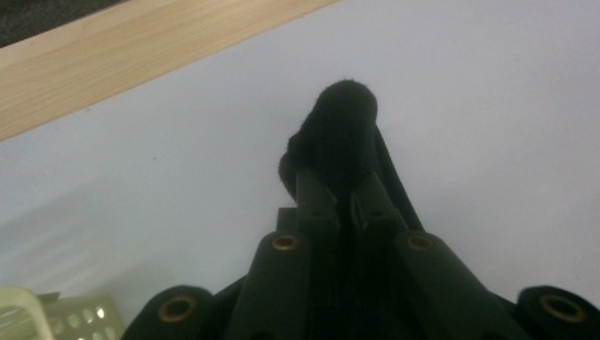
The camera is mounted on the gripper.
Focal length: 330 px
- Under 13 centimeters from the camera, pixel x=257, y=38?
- no
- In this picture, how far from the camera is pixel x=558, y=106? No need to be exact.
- approx. 30 centimeters
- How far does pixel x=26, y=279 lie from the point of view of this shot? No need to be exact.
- approx. 23 centimeters
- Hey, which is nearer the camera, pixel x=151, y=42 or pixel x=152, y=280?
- pixel x=152, y=280
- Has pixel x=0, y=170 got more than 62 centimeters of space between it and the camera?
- no
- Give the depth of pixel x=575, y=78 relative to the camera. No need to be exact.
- approx. 31 centimeters
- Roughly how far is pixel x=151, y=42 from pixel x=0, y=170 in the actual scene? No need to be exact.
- approx. 16 centimeters
